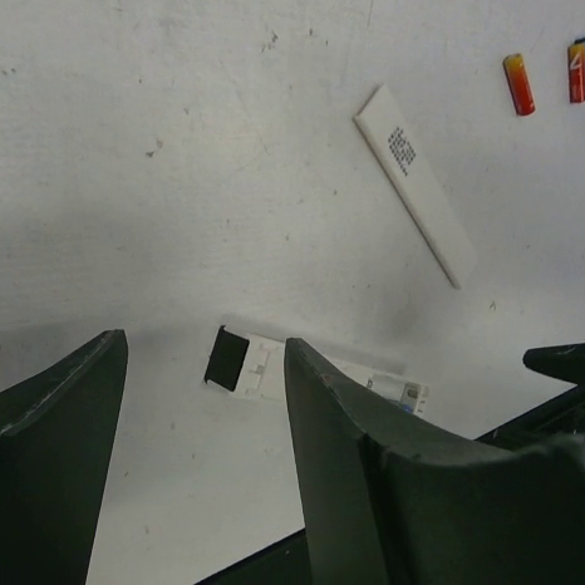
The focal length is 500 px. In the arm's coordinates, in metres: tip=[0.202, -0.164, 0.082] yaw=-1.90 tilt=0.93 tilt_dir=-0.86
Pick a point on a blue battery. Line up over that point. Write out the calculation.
Blue battery: at (583, 39)
Where the gripper would land: (117, 312)
Error right in the picture ≈ 0.370 m
Error up in the picture ≈ 0.180 m
Picture right, in the arm's axes = (cos(yaw), sin(yaw)) = (cos(-1.90), sin(-1.90)) = (-0.323, -0.946)
Picture up, in the arm's axes = (-sin(yaw), cos(yaw)) = (0.946, -0.323)
Move = error right · picture right + error up · picture up = 0.370 · (-0.323, -0.946) + 0.180 · (0.946, -0.323) = (0.051, -0.408) m
New position = tip + move = (0.202, -0.164) + (0.051, -0.408) = (0.253, -0.572) m
Length of the move = √(0.051² + (-0.408)²) = 0.411 m
Already lined up (within 0.02 m)? 0.411 ≥ 0.02, so no
